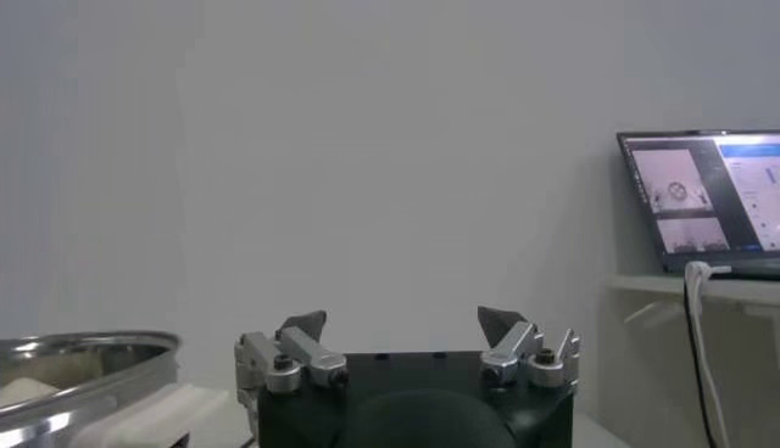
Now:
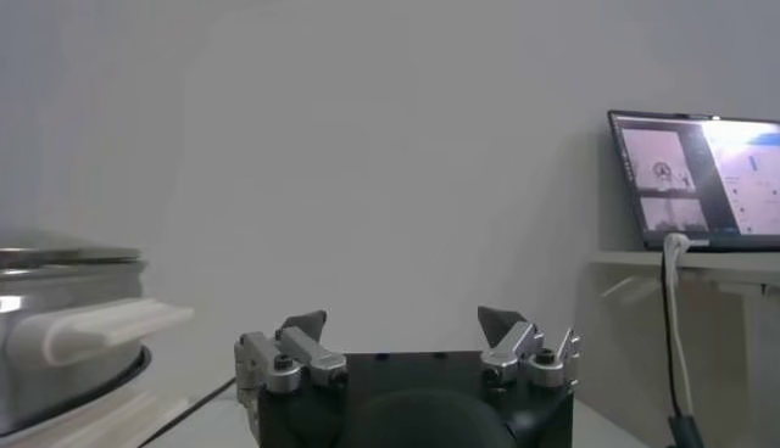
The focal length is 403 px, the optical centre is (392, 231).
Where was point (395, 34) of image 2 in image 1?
[400, 74]
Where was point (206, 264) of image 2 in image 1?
[228, 312]
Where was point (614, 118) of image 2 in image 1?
[624, 140]
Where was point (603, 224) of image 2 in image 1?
[620, 247]
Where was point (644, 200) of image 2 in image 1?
[660, 222]
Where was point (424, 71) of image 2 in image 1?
[430, 108]
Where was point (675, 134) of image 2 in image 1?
[687, 152]
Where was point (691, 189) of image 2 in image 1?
[709, 207]
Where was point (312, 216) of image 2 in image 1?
[329, 258]
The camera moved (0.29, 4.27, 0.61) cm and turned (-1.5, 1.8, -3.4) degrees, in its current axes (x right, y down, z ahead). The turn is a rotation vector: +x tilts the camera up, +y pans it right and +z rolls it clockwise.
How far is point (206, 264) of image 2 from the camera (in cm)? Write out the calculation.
Match in image 1: (228, 312)
Lens distortion: small
Corrected for the turn = (228, 312) rotated by (1.5, -1.8, 3.4) degrees = (210, 292)
Shift in y = 292 - 264 = 28 px
Pixels from centre = 292 - 231 = 61 px
Depth = (focal length × move down - pixels from centre × move ahead) / shift = (403 × 4.27 - 61 × 0.61) / 28 = (1720.81 - 37.21) / 28 = 1683.6 / 28 = 60.1 cm
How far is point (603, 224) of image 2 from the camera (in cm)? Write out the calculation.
Match in image 1: (620, 247)
Lens distortion: small
Corrected for the turn = (620, 247) rotated by (1.5, -1.8, 3.4) degrees = (602, 249)
Shift in y = 249 - 224 = 25 px
Pixels from centre = 249 - 231 = 18 px
Depth = (focal length × move down - pixels from centre × move ahead) / shift = (403 × 4.27 - 18 × 0.61) / 25 = (1720.81 - 10.98) / 25 = 1709.83 / 25 = 68.4 cm
